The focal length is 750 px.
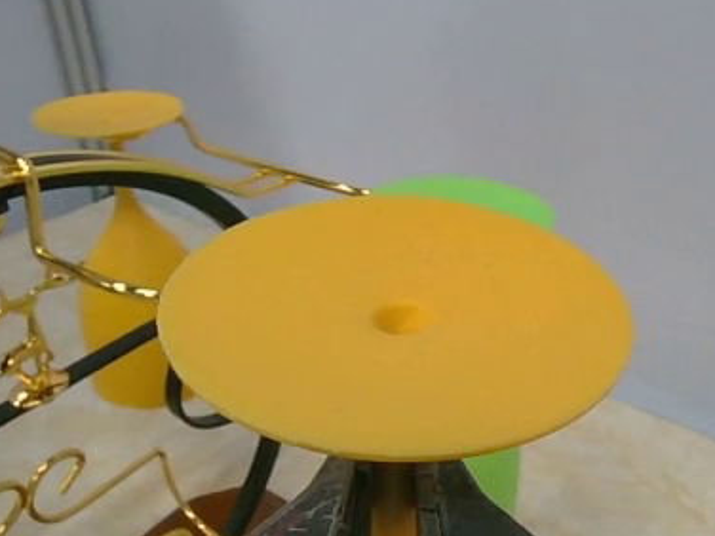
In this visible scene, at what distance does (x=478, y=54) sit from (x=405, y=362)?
1.705ft

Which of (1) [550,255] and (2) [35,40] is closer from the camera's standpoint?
(1) [550,255]

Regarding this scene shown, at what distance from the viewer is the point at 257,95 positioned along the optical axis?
30.56 inches

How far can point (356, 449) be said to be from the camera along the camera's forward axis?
9.2 centimetres

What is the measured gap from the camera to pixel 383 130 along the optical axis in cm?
68.3

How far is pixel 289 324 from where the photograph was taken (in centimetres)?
11.6

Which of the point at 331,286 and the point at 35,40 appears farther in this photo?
the point at 35,40

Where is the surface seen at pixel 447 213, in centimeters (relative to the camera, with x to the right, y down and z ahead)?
(1.8, -1.0, 14.8)

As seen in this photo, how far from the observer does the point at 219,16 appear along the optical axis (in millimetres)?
766

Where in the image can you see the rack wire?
[40, 170]

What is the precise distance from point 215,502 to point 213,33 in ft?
1.606

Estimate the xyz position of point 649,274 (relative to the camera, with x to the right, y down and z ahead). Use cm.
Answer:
(22.3, 0.5, 55.6)

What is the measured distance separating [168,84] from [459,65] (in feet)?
1.286

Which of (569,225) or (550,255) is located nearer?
(550,255)

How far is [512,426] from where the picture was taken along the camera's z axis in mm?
96

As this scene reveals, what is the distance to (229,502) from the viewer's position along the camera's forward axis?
19.04 inches

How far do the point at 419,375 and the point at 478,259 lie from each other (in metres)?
0.035

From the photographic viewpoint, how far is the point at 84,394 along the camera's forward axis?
605mm
